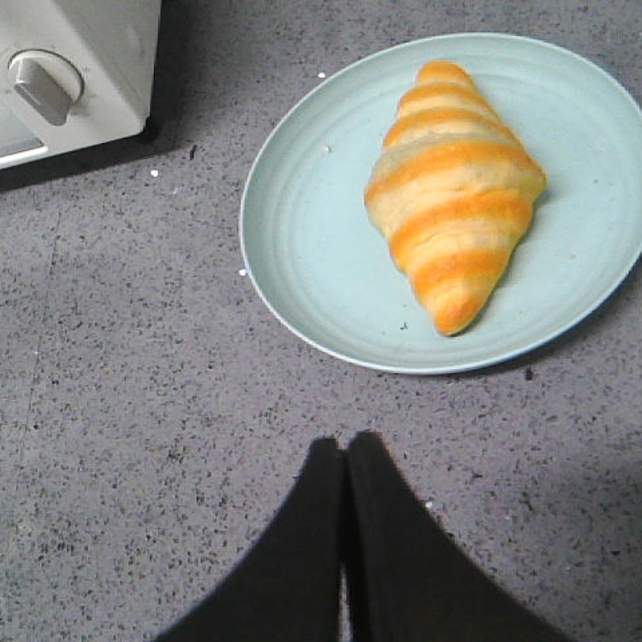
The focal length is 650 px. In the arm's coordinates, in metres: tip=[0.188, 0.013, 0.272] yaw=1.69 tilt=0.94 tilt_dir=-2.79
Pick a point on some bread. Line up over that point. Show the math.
Bread: pixel (455, 186)
Where the gripper would land: (484, 598)
Error right in the image ~ 0.015 m, after correcting for the viewing angle (in raw pixels, the point is left of the landing spot)
Error up in the image ~ 0.161 m
Image right, in the arm's axes = (cos(yaw), sin(yaw)) = (cos(1.69), sin(1.69)) = (-0.119, 0.993)
Image up, in the arm's axes = (-sin(yaw), cos(yaw)) = (-0.993, -0.119)
Move = error right * image right + error up * image up = 0.015 * (-0.119, 0.993) + 0.161 * (-0.993, -0.119) = (-0.162, -0.004) m
New position = tip + move = (0.188, 0.013) + (-0.162, -0.004) = (0.026, 0.009) m
Distance to move = sqrt((-0.162)**2 + (-0.004)**2) = 0.162 m
Lined up to begin with (within 0.02 m)? 0.162 >= 0.02, so no
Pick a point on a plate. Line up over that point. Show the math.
Plate: pixel (321, 268)
Where the gripper would land: (484, 598)
Error right in the image ~ -0.061 m
Error up in the image ~ 0.161 m
Image right, in the arm's axes = (cos(yaw), sin(yaw)) = (cos(1.69), sin(1.69)) = (-0.119, 0.993)
Image up, in the arm's axes = (-sin(yaw), cos(yaw)) = (-0.993, -0.119)
Move = error right * image right + error up * image up = -0.061 * (-0.119, 0.993) + 0.161 * (-0.993, -0.119) = (-0.153, -0.080) m
New position = tip + move = (0.188, 0.013) + (-0.153, -0.080) = (0.035, -0.067) m
Distance to move = sqrt((-0.153)**2 + (-0.080)**2) = 0.173 m
Lined up to begin with (within 0.02 m)? 0.173 >= 0.02, so no
